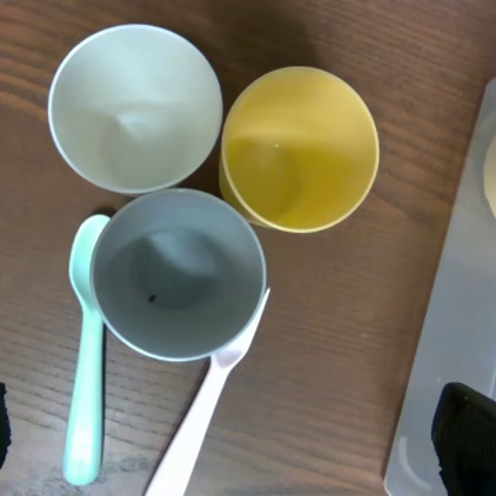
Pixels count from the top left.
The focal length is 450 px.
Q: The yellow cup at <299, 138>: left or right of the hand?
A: From what I can see, right.
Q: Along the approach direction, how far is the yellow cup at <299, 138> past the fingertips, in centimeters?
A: It's 20.5 centimeters.
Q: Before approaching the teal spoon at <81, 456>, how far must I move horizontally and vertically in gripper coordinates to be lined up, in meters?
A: It's 0.079 meters left and 0.156 meters down.
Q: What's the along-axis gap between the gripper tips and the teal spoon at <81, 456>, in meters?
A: Approximately 0.112 meters.
